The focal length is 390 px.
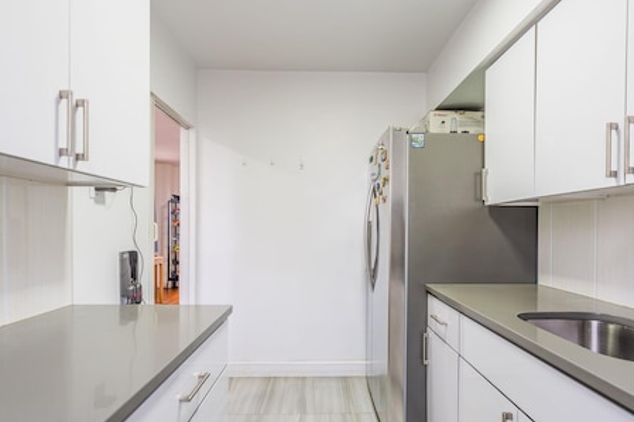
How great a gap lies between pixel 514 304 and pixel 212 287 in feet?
7.80

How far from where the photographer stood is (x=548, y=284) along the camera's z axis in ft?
6.60

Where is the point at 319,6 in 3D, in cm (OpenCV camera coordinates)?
(2, -119, 232)

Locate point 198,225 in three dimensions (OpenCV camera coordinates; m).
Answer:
(-0.98, 0.13, 3.25)

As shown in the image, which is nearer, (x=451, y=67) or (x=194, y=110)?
(x=451, y=67)

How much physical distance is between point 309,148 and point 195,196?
103cm

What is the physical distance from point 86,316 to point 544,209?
7.30 feet

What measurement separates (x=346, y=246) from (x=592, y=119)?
2164 mm

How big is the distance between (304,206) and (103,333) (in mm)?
2219

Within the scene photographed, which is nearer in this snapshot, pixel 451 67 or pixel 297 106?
pixel 451 67

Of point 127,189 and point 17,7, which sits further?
point 127,189

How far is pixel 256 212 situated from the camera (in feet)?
10.8

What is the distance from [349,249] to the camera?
3246 mm

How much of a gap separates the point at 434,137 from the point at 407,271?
0.77 metres

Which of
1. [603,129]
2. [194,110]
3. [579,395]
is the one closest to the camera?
[579,395]

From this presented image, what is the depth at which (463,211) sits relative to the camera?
2145 mm

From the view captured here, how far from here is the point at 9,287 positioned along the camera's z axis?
4.03 ft

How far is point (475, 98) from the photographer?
2.67 m

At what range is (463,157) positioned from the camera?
2175 mm

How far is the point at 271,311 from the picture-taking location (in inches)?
127

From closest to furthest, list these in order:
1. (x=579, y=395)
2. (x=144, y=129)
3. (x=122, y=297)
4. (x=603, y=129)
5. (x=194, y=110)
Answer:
1. (x=579, y=395)
2. (x=603, y=129)
3. (x=144, y=129)
4. (x=122, y=297)
5. (x=194, y=110)

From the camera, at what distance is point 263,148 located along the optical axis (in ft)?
10.8

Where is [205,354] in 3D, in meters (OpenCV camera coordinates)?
(-0.36, 0.47, 1.24)
